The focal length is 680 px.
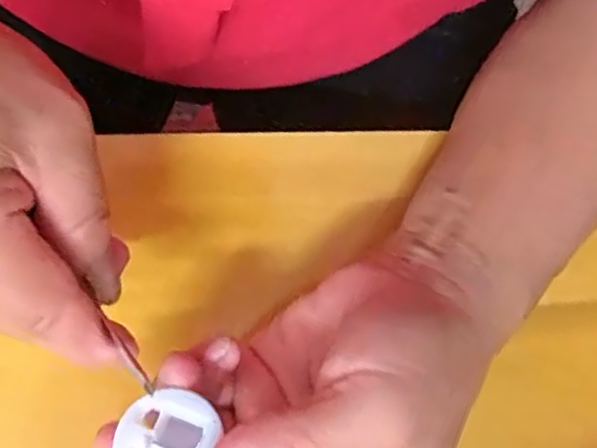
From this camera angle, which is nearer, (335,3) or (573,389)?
(335,3)

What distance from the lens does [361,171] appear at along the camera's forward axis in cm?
30.5

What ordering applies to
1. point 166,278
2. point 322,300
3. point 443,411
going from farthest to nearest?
point 166,278
point 322,300
point 443,411

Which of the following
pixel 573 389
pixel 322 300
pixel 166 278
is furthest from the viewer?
pixel 573 389

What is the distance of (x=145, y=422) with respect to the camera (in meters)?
0.206

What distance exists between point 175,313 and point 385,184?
0.107 metres

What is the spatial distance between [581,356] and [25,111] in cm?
25.5

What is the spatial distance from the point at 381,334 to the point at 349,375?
16mm

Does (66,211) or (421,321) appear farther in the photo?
(421,321)

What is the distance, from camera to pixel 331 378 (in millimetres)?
210

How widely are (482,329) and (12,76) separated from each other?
0.553ft

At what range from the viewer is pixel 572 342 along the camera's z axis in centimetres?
31.8

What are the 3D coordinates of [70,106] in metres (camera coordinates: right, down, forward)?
(-0.066, -0.034, 0.186)

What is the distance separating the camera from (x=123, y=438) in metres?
0.203

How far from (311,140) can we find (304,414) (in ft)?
0.459

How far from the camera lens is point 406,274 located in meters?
0.244

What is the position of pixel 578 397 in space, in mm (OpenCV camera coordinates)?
(116, 74, 315)

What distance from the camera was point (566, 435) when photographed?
0.312m

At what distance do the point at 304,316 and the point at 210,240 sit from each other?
0.209 ft

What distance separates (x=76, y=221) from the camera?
0.191 m

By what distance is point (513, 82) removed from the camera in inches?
11.35

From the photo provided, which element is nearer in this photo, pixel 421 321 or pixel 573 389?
pixel 421 321

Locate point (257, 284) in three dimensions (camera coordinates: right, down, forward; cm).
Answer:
(-1.8, 2.6, 28.9)
